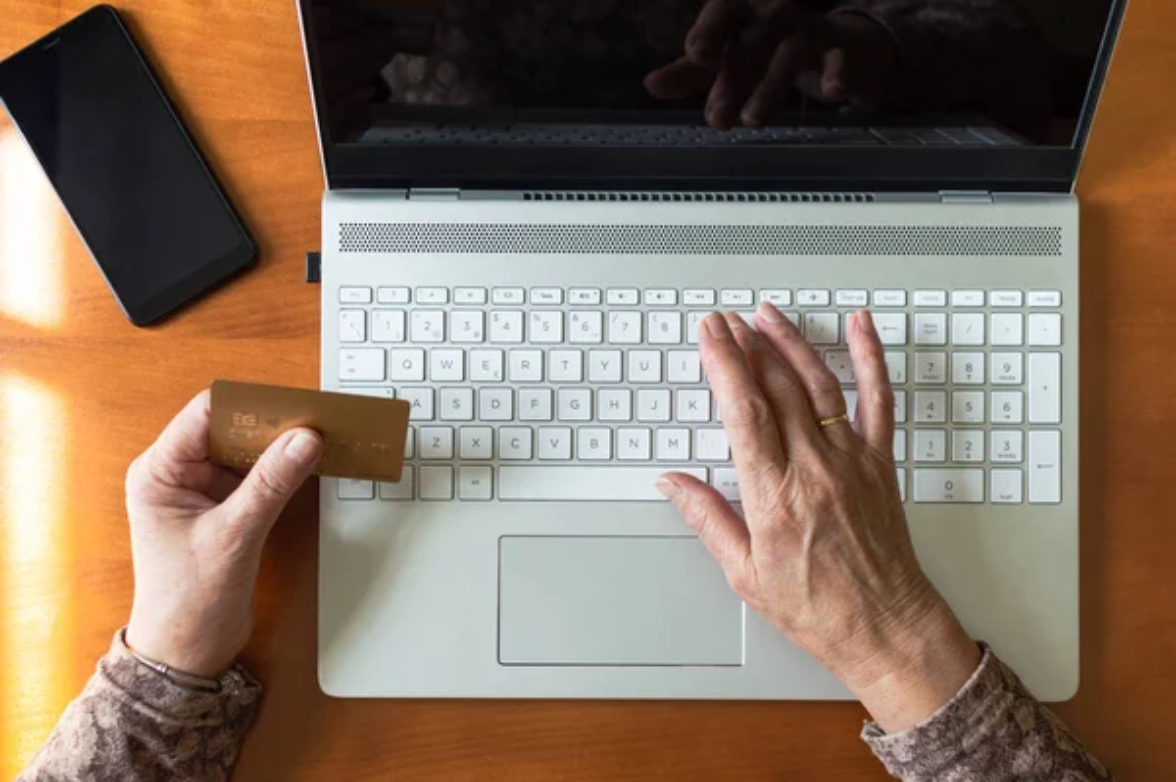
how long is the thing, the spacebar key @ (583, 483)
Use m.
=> I make the spacebar key @ (583, 483) about 0.096 m.
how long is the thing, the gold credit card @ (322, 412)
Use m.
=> I make the gold credit card @ (322, 412) about 0.087 m.
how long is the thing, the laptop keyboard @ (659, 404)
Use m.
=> I make the laptop keyboard @ (659, 404) about 0.335 m.
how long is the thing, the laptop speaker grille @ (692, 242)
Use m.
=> I make the laptop speaker grille @ (692, 242) about 0.337 m.
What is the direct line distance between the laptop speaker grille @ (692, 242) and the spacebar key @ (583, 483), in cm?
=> Somewhere around 12.4 cm.
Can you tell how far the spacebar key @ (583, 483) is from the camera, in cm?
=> It's about 64.9 cm away.
